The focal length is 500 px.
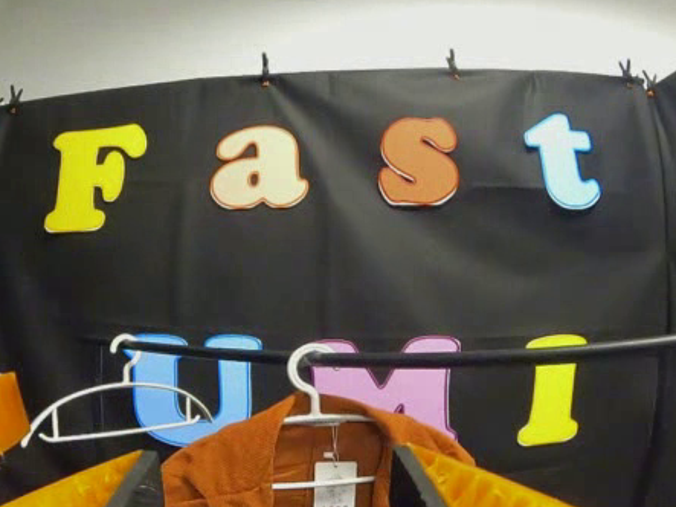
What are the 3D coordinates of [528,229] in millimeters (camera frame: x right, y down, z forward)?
(472, -60, 1128)

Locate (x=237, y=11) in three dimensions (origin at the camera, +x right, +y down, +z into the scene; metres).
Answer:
(-0.353, -1.032, 1.584)

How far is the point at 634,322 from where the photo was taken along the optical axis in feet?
3.537

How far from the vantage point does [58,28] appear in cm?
157.7

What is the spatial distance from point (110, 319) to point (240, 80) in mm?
784

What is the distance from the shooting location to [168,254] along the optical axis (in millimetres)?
1102

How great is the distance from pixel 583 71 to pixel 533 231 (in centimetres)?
63.4

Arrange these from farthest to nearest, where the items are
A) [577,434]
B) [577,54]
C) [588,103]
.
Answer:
[577,54], [588,103], [577,434]

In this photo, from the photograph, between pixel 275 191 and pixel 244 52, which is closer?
pixel 275 191

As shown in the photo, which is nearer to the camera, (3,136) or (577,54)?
(3,136)

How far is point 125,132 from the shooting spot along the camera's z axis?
114.3 centimetres

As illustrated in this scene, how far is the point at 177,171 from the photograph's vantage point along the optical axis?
1.137 m

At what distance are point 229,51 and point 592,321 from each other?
1.496 m

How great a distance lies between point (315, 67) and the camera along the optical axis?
1.240m

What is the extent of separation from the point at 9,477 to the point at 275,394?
0.812 metres

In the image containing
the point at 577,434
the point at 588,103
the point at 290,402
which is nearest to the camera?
the point at 290,402

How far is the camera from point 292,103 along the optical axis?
1.191 metres

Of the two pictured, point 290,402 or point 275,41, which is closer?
point 290,402

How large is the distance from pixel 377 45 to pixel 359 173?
0.712m

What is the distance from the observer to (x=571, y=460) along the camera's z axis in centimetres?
100.2

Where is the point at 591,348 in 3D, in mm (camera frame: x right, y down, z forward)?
(243, 104, 409)

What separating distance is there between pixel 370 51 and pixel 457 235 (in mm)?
853

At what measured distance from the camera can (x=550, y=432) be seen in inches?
40.09
